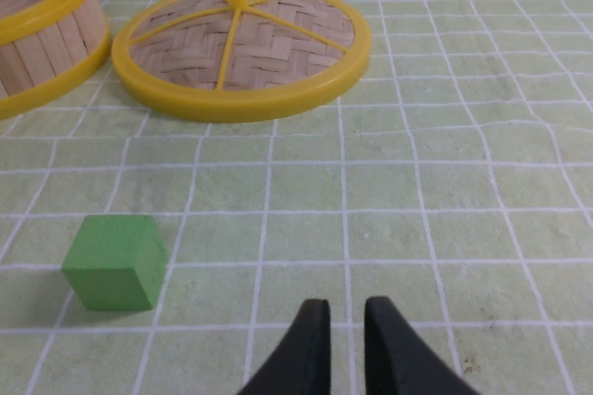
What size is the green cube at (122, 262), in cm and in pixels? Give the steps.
Real size ~ 5.0 cm
Edge pixels: (63, 262), (166, 262)
Size in pixels = 166 - 63 = 103 px
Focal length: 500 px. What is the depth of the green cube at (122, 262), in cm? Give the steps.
Depth = focal length * real size / size in pixels = 500 * 5.0 / 103 = 24.3 cm
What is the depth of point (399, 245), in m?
0.282
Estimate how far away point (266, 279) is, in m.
0.265
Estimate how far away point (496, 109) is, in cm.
38.1
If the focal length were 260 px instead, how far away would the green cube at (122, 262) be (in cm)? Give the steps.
Depth = focal length * real size / size in pixels = 260 * 5.0 / 103 = 12.6 cm
